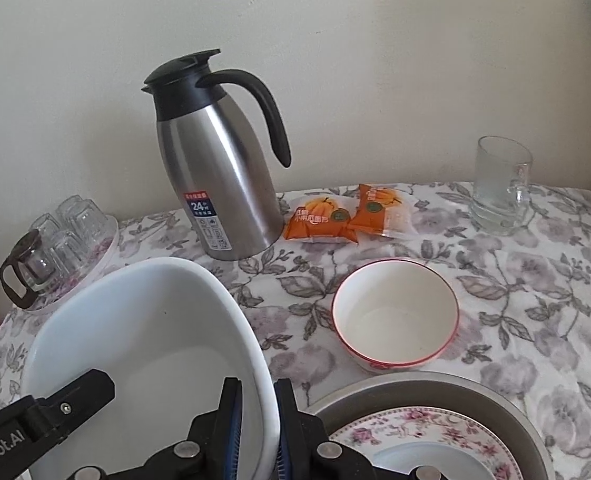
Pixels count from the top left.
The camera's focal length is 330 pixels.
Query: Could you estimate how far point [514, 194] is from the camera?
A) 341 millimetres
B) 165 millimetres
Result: A
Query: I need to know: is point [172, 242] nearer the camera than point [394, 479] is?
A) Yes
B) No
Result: B
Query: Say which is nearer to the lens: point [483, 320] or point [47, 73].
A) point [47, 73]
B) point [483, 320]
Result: B
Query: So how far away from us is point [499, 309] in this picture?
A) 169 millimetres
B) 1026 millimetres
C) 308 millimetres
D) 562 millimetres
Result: C
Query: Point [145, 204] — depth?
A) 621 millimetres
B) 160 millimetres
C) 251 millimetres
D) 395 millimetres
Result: A
